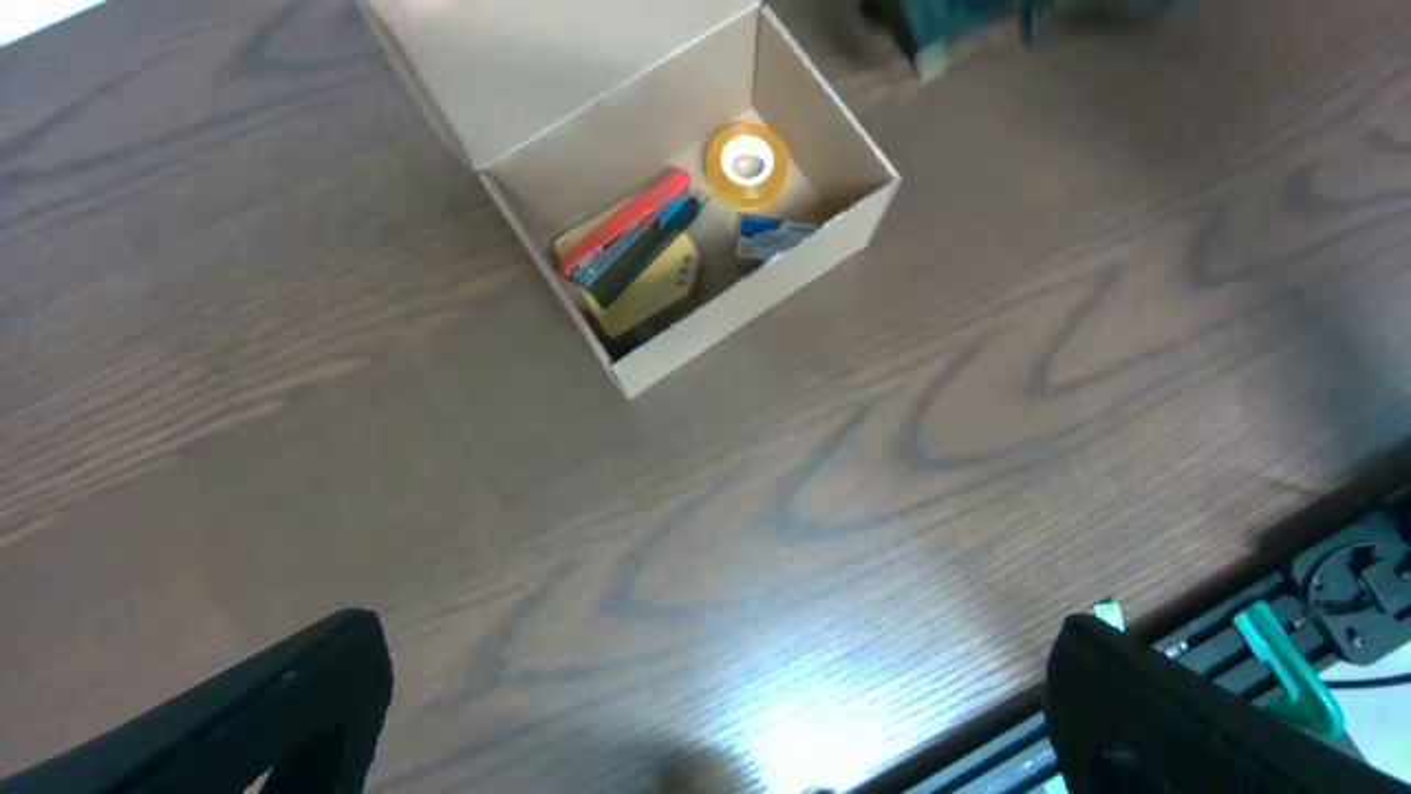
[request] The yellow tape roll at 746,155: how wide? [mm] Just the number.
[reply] 54
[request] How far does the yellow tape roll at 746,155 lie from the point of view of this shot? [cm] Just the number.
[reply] 48.9
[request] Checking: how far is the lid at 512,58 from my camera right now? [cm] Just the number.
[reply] 41.1
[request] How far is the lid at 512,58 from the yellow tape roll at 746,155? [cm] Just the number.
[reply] 16.2
